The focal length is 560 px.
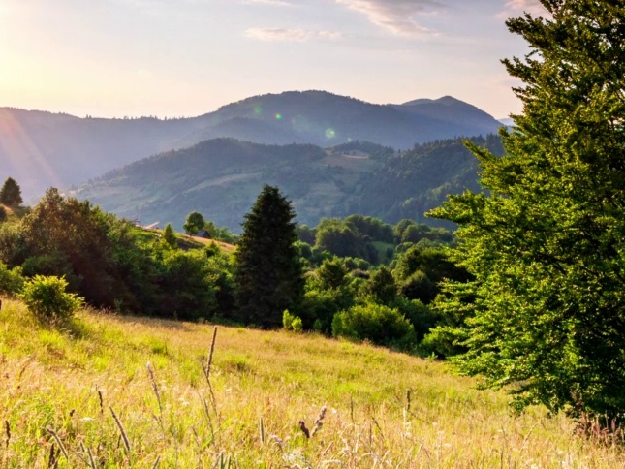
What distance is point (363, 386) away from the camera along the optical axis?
18.8 m

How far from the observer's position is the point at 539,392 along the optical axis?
46.9 feet

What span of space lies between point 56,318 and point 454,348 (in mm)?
33871

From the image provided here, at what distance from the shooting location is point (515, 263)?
598 inches

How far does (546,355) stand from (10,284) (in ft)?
94.5

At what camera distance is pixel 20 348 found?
11.4 m

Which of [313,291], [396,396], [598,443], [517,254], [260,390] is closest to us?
[598,443]

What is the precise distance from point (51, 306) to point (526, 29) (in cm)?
1760

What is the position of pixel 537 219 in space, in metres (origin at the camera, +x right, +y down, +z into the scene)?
(5.89, -0.39, 14.39)

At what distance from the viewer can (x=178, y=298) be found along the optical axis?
52.6 metres

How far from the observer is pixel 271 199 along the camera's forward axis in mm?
54860

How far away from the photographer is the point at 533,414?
49.8 feet

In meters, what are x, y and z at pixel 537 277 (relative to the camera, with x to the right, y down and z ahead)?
(5.92, 1.14, 14.47)

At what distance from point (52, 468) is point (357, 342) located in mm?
33967

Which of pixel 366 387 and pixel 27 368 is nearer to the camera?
pixel 27 368

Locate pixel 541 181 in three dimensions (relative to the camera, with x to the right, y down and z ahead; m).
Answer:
(6.31, -1.44, 15.12)

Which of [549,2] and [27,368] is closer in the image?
[27,368]

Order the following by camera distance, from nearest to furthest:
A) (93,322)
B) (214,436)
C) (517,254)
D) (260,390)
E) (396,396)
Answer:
1. (214,436)
2. (260,390)
3. (517,254)
4. (396,396)
5. (93,322)

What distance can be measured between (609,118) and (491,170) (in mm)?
4495

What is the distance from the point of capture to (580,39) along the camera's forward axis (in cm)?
1473

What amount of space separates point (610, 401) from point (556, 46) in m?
9.93

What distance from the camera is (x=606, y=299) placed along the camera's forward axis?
13675 mm
